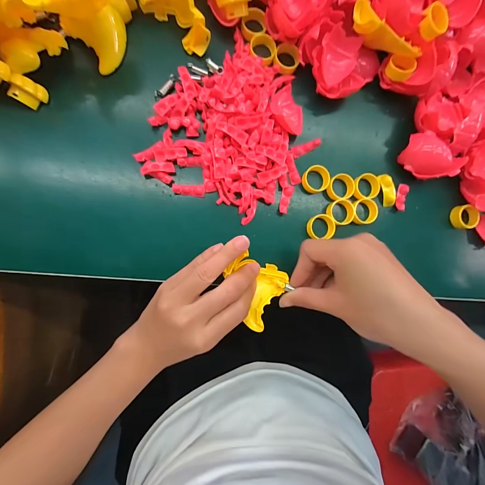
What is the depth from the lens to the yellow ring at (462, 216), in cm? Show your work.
Edges: (449, 216), (480, 216)
Real size parallel to the image plane ≈ 3.4 cm
Size in the image = 480 - 449 = 31 px
Focal length ≈ 260 px
Depth = focal length × real size / size in the image = 260 × 3.4 / 31 = 28.5 cm
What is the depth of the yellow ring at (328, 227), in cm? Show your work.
Edges: (305, 226), (336, 226)
Real size parallel to the image plane ≈ 3.0 cm
Size in the image = 336 - 305 = 31 px
Depth = focal length × real size / size in the image = 260 × 3.0 / 31 = 25.2 cm
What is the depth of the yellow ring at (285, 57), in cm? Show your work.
Edges: (286, 42), (286, 74)
Real size parallel to the image plane ≈ 3.1 cm
Size in the image = 74 - 42 = 32 px
Depth = focal length × real size / size in the image = 260 × 3.1 / 32 = 25.2 cm
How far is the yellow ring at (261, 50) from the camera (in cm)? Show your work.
Edges: (265, 34), (266, 64)
Real size parallel to the image plane ≈ 2.9 cm
Size in the image = √((266 - 265)² + (64 - 34)²) = 30 px
Depth = focal length × real size / size in the image = 260 × 2.9 / 30 = 25.1 cm
